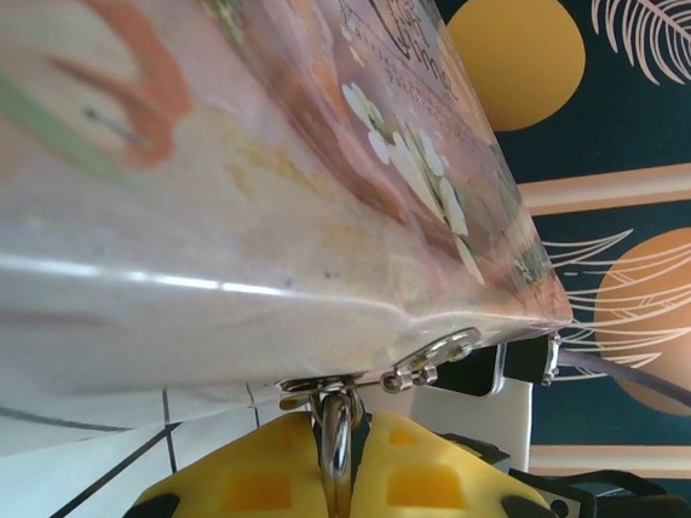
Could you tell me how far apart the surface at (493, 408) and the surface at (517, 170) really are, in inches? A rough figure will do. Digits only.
19
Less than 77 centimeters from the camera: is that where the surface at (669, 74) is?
yes
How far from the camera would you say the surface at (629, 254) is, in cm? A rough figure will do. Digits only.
60
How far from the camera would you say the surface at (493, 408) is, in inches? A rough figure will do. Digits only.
8
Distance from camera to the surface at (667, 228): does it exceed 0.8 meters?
no
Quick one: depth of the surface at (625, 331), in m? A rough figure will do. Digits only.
0.61
